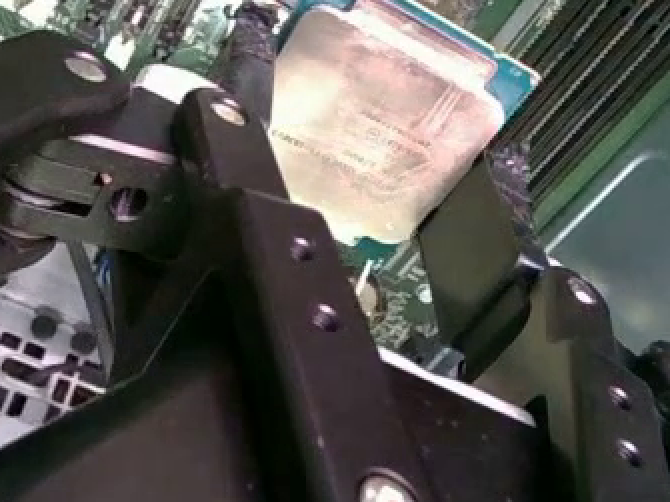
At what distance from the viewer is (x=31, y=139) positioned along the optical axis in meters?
0.089

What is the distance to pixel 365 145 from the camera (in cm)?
14.5

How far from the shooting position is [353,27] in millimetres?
131

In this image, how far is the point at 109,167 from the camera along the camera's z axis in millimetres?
99

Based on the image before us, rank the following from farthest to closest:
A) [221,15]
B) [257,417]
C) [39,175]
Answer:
[221,15]
[39,175]
[257,417]

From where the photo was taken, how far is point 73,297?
12.25 inches

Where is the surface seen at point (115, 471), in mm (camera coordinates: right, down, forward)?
(-17, 17, 62)

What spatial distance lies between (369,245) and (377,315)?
0.125 metres

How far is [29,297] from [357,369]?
0.265 m

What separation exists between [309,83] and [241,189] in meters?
0.052

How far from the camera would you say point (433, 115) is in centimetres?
14.2

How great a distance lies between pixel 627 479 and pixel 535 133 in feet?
0.566

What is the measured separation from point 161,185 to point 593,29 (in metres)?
0.161

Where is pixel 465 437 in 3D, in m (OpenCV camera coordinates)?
(0.014, 0.020, 0.088)

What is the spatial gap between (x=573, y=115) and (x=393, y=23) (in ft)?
0.395

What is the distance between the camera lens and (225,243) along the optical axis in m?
0.088

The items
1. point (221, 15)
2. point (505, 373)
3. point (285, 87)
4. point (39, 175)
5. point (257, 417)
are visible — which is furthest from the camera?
point (221, 15)

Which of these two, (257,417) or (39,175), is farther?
(39,175)

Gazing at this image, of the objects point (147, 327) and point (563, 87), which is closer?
point (147, 327)

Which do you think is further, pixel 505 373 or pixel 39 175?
pixel 505 373

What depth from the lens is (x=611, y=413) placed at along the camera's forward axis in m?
0.094

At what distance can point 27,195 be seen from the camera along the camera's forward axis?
0.319 ft

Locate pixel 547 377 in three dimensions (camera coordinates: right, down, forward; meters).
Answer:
(0.027, 0.016, 0.103)
